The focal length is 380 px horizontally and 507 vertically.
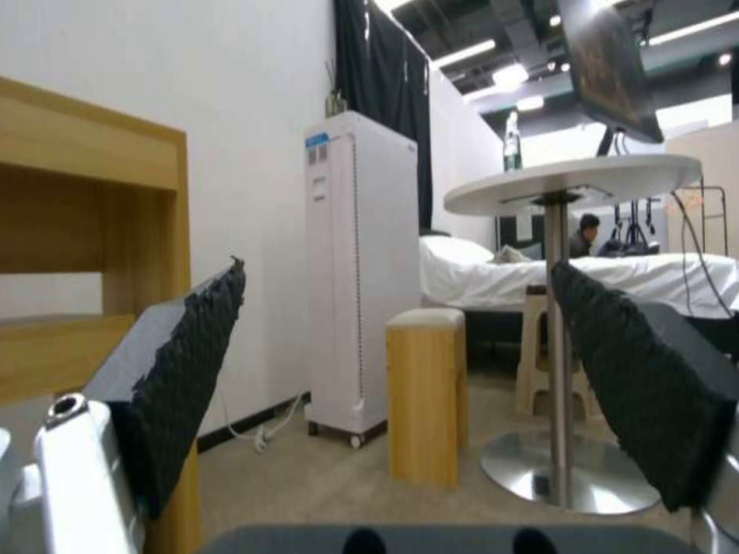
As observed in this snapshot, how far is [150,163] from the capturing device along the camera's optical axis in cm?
75.1

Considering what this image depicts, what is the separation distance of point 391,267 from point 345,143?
445 mm

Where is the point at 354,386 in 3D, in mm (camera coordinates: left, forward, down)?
(60, 1495, 324)

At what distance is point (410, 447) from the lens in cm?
122.3

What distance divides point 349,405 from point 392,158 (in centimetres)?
80.1

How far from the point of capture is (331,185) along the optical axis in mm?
1511

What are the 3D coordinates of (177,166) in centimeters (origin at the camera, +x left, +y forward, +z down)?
(40.8, 79.9, -17.6)

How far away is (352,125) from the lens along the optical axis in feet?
4.73

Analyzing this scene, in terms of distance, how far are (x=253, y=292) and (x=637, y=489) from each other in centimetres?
160.1

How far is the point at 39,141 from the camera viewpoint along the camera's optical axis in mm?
608

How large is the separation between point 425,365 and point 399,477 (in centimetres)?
31.0

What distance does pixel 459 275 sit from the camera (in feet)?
7.42

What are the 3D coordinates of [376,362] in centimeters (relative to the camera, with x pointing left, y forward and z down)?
(-3.1, 159.9, 27.3)

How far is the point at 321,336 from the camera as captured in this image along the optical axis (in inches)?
62.09

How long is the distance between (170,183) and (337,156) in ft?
2.57

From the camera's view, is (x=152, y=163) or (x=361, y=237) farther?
(x=361, y=237)

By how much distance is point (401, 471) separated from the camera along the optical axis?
124.5 centimetres

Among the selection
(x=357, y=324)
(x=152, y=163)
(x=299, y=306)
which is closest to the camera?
(x=152, y=163)

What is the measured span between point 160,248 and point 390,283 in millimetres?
988

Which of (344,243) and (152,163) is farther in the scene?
(344,243)

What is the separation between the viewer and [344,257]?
1.49 meters

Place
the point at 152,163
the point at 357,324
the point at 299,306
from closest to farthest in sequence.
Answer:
the point at 152,163
the point at 357,324
the point at 299,306
